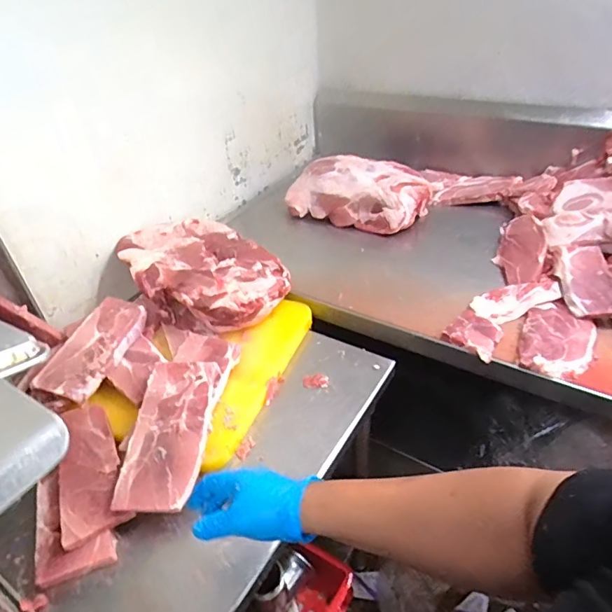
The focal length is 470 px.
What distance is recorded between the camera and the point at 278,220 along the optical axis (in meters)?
1.24

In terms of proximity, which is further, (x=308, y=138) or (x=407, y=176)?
(x=308, y=138)

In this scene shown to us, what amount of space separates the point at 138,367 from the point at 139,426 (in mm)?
136

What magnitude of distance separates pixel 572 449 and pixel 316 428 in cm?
64.6

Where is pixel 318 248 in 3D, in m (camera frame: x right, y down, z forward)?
(0.029, -0.139, 1.130)

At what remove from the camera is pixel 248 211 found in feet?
4.23

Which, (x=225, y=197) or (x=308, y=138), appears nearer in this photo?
(x=225, y=197)

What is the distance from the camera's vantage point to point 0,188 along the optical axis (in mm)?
775

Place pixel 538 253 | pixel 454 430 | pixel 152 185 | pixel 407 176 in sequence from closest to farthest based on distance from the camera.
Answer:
pixel 538 253 < pixel 152 185 < pixel 407 176 < pixel 454 430

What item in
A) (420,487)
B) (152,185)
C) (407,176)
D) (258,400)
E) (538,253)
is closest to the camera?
(420,487)

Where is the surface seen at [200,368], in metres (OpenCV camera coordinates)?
(-0.169, 0.101, 0.756)

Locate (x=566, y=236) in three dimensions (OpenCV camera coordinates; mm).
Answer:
(500, -134, 904)

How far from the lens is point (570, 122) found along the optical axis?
1013 mm

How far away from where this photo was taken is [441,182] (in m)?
1.24

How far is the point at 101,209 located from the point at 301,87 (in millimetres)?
699

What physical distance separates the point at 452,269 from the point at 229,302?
483 mm

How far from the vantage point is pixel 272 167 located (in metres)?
1.33

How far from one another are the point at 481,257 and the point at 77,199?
0.84 meters

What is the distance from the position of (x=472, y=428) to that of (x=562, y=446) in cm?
22.5

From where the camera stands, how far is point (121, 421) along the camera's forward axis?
744 millimetres

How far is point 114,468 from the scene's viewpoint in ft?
2.18

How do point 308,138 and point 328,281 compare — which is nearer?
point 328,281

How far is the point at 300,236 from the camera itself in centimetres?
118.2
